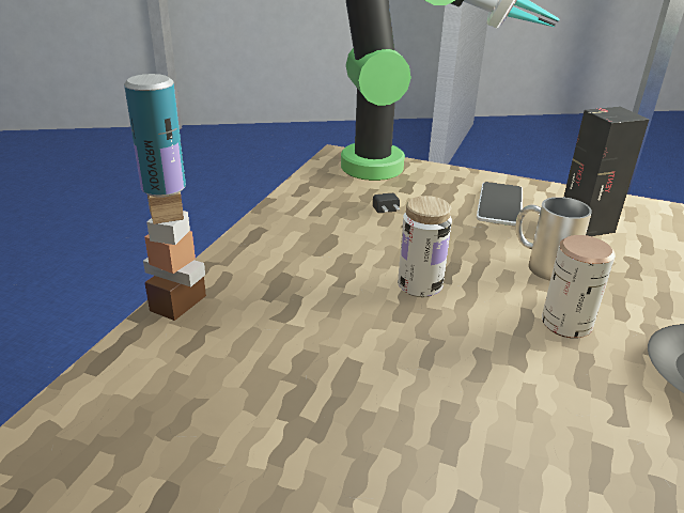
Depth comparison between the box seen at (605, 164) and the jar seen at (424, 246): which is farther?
That's the box.
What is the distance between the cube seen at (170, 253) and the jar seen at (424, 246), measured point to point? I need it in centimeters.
Straight line: 33.0 centimeters.
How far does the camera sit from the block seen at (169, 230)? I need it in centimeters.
Around 74.6 centimeters.
